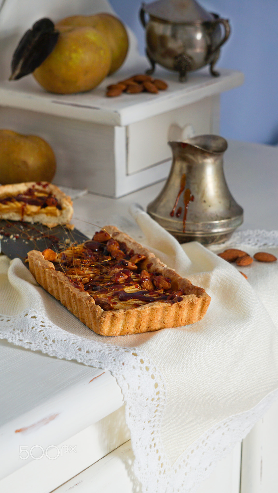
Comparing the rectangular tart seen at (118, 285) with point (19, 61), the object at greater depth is point (19, 61).
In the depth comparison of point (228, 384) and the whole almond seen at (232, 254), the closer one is point (228, 384).
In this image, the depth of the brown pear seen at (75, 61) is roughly 34 inches.
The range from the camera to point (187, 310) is 24 inches.
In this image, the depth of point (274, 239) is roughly 31 inches.
